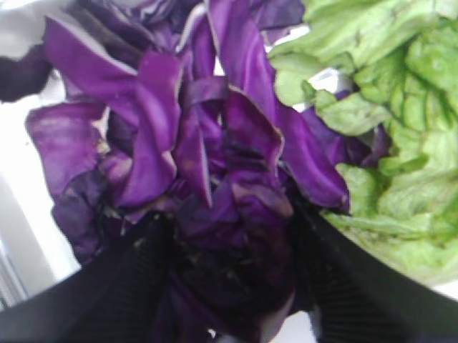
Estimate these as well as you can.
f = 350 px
### what's the side-to-side gap from the fingers to the cabbage @ column 207, row 178
Left 0.3 inches

### What's the image-vertical offset of the cabbage @ column 207, row 178 from the gripper's line in the wrist camera?
A) up 0.9 inches B) down 0.9 inches
A

### Compute the depth of the cabbage @ column 207, row 178 in camera coordinates.
A) 6.9 inches B) 4.3 inches
B

